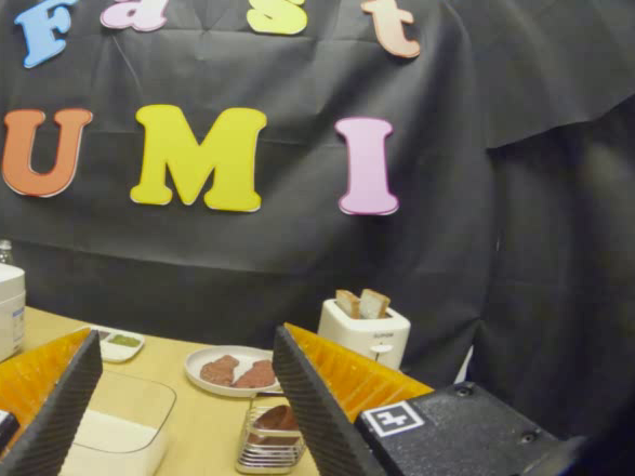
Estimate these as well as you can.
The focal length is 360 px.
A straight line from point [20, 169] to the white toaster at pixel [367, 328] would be 104.3 cm long.
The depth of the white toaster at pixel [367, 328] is 55.9 cm.
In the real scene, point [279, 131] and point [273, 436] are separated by 82.5 cm, point to point.
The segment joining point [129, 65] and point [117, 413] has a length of 103.1 cm.
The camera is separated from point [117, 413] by 37.3 cm.
